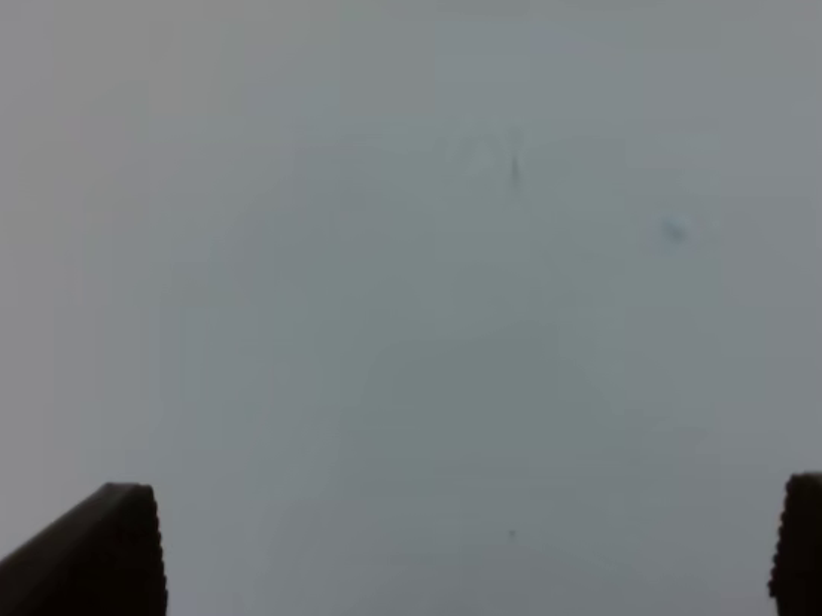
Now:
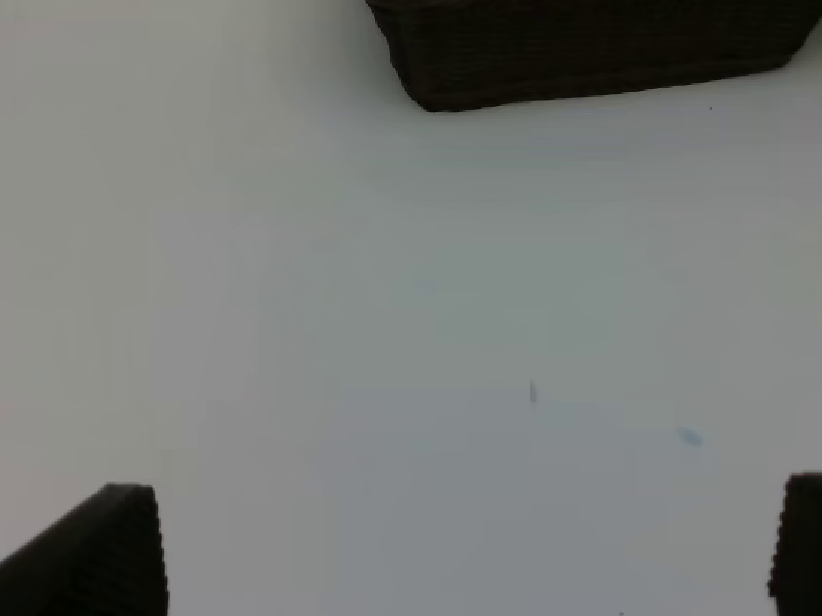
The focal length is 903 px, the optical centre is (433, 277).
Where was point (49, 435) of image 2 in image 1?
[1, 207]
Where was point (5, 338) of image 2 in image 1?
out of view
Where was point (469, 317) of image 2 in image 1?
[454, 103]
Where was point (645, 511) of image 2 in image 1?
[620, 316]
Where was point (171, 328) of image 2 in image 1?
[128, 95]
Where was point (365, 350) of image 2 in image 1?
[340, 133]
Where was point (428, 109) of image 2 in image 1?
out of view
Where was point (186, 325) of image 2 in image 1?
[144, 93]
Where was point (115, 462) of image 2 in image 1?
[73, 240]
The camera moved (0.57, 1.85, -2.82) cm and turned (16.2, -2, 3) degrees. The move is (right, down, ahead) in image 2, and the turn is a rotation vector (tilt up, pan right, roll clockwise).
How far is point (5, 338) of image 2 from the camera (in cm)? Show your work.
In image 1: out of view, so can't triangulate
Depth ≈ 45.1 cm
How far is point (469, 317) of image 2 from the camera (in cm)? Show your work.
In image 1: (454, 103)
Lens distortion: small
With the camera's turn undone = (454, 103) rotated by (-16.2, 2, -3) degrees = (483, 359)
Parallax in y = 359 - 317 = 42 px
Pixels from centre = 359 - 277 = 82 px
Depth = (focal length * move down - pixels from centre * move ahead) / parallax = (903 * 1.85 - 82 * (-2.82)) / 42 = (1670.55 - (-231.24)) / 42 = 1901.79 / 42 = 45.3 cm
